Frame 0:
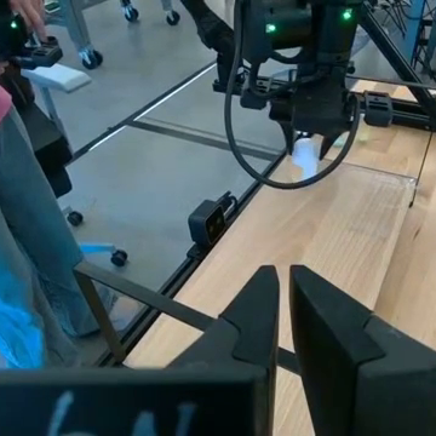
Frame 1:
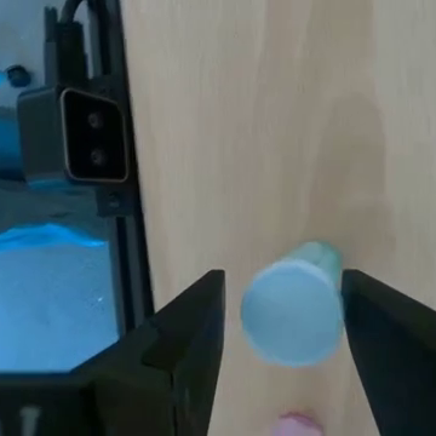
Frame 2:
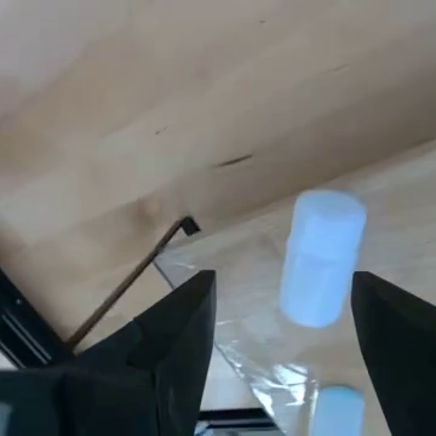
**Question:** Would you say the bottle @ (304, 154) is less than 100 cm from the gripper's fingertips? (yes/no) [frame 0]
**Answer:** yes

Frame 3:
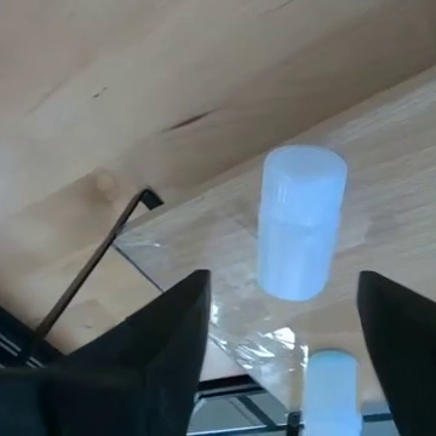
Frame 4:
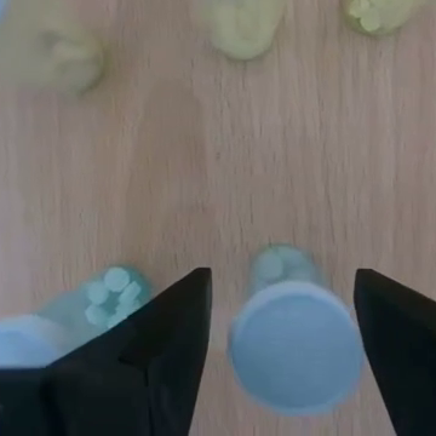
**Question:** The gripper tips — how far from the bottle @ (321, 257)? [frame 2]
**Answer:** 7.1 cm

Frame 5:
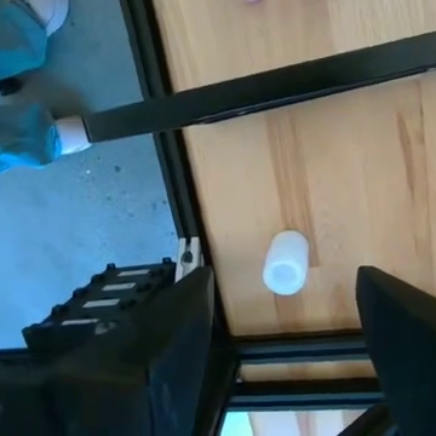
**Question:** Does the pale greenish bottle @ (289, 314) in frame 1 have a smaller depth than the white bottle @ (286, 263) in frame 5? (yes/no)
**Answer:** yes

